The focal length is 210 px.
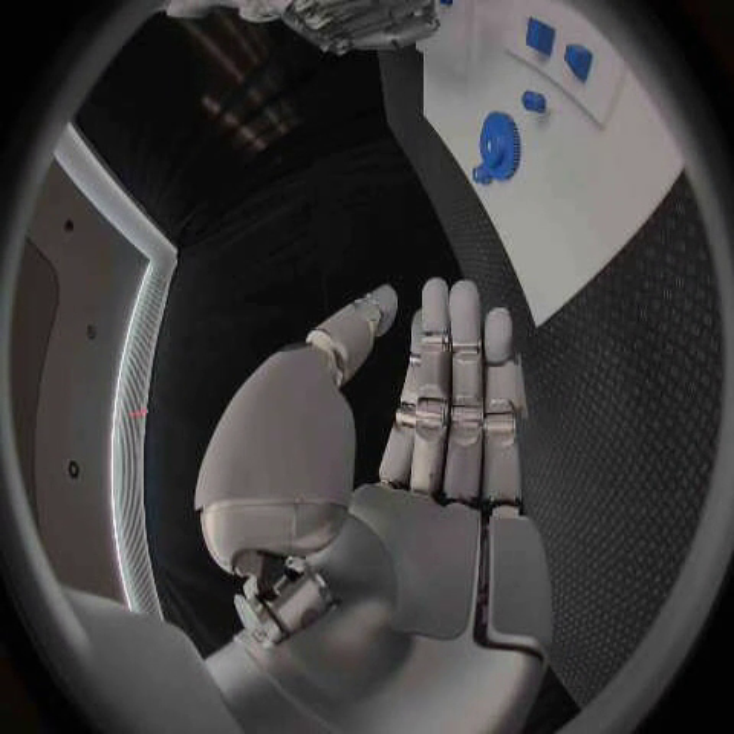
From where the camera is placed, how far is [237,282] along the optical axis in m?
1.04

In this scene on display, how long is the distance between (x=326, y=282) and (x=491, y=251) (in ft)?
2.65

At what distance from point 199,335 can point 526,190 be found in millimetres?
1479

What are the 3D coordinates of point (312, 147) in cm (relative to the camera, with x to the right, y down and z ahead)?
(-39.3, -122.1, 109.2)

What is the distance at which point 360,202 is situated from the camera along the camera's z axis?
3.324ft

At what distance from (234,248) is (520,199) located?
1511 millimetres

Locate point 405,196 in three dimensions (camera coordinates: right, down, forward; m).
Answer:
(0.197, -0.751, 0.976)

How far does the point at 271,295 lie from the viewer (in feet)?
3.18

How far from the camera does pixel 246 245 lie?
43.29 inches

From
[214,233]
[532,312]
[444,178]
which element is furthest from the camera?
[214,233]

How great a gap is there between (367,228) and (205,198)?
53.73 inches

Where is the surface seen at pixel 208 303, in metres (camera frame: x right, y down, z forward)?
(-1.017, -0.328, 1.055)

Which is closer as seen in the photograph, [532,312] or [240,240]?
[532,312]

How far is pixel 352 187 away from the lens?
1.05 meters

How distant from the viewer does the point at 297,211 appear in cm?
108.1

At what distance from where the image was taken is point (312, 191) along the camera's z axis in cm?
110.1

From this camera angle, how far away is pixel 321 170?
1.14 metres

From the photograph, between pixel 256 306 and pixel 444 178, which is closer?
pixel 444 178

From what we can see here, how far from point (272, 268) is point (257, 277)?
10.2cm

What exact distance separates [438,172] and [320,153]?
4.255 ft

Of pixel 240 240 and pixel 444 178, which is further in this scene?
pixel 240 240

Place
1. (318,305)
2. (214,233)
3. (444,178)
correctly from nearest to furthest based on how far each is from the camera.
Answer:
(444,178), (318,305), (214,233)

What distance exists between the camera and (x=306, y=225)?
1039 millimetres
